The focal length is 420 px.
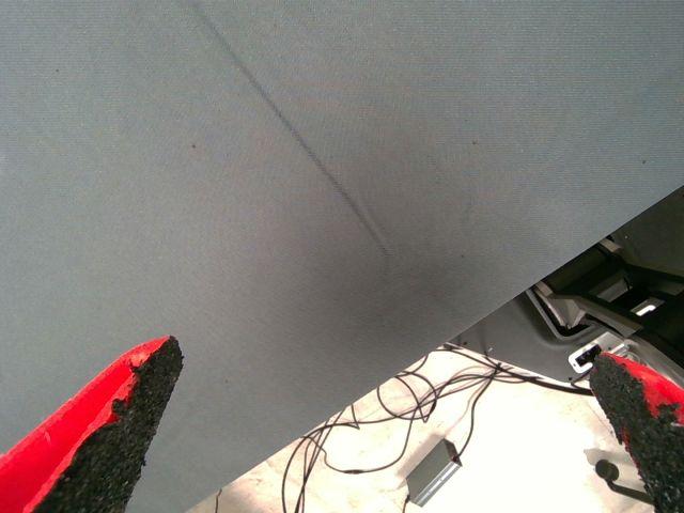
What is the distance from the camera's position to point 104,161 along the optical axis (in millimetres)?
207

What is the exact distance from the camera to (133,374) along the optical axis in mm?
78

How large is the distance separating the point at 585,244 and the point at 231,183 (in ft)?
0.654

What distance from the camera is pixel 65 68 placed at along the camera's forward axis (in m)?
0.193

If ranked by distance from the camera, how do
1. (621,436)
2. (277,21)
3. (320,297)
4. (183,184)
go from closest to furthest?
1. (621,436)
2. (277,21)
3. (183,184)
4. (320,297)

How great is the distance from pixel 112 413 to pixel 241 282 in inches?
6.42

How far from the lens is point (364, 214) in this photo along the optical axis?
0.737ft

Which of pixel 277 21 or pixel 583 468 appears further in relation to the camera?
pixel 583 468

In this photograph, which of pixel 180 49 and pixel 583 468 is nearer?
pixel 180 49

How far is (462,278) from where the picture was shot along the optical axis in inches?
9.41

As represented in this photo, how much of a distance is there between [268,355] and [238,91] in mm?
147

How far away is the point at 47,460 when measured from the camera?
0.208 ft

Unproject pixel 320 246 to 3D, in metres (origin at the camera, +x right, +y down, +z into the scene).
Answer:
(-0.016, -0.008, 0.229)

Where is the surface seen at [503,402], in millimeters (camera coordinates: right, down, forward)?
(508, 465, 1360)

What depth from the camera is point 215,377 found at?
252 mm

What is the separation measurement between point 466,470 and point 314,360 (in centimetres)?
143.6

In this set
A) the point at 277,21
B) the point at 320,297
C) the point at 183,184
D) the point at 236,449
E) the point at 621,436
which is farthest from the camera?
the point at 236,449

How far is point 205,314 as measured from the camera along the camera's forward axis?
0.780 feet

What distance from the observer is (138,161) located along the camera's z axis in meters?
0.208

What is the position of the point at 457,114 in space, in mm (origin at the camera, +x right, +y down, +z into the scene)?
(55, -74, 210)

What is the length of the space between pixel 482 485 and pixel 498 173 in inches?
61.50

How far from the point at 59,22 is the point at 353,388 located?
0.793 ft
